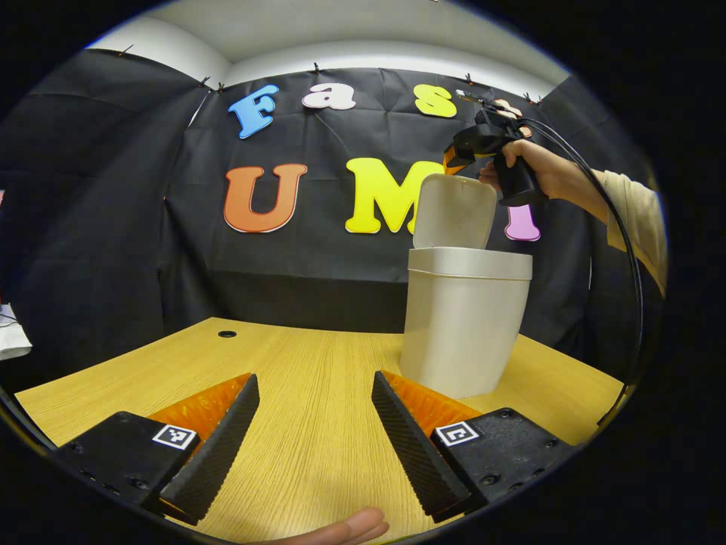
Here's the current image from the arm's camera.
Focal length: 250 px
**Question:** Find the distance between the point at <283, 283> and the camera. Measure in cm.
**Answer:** 70 centimetres

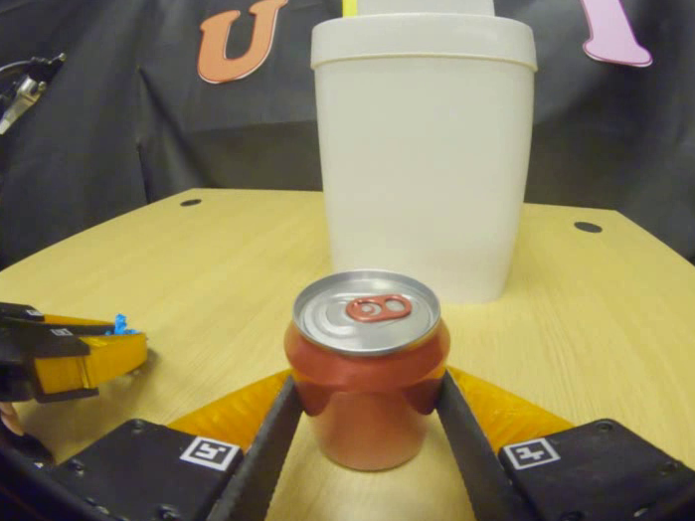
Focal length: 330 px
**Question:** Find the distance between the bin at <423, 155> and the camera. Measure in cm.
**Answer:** 24 centimetres

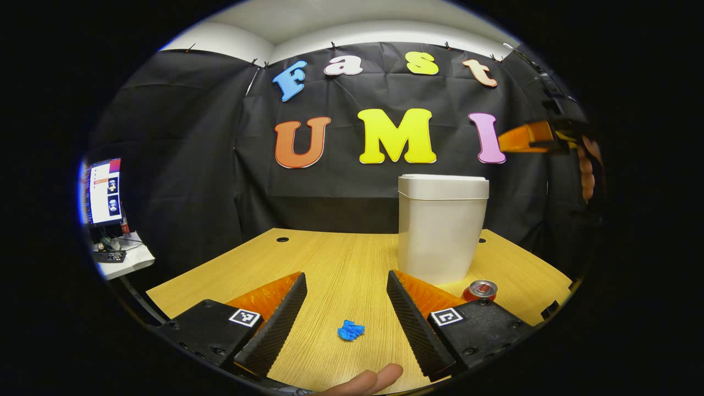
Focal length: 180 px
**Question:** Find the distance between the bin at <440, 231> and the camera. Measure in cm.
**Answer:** 32 centimetres

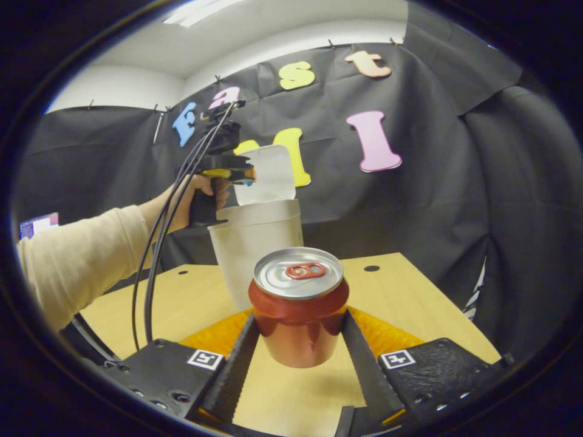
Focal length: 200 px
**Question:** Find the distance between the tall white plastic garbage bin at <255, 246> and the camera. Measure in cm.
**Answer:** 40 centimetres

